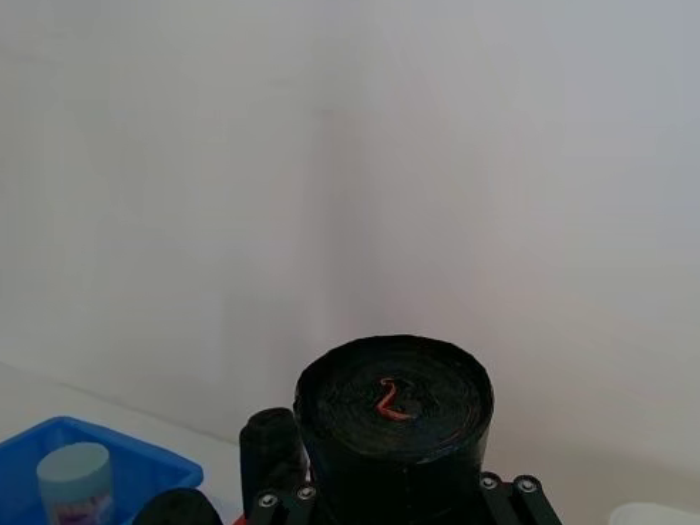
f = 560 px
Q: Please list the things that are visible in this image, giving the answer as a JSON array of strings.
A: ["black roll with an orange-red strip at its centre", "black gripper parts with silver screws", "blue tray", "container with a pale lid", "dark rounded objects", "white object at the lower right edge", "pale wall"]
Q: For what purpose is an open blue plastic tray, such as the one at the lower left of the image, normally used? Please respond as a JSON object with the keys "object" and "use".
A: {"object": "blue plastic tray", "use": "holding and organising small items"}
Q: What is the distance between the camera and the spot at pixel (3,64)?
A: About 24.8 in.
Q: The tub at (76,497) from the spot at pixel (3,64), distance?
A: About 18.7 in.
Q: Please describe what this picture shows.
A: The picture shows a black roll with a small curved orange-red strip at its centre, positioned at a gripper's black jaws in front of a plain pale wall, with a blue tray holding a pale-lidded container at the lower left.
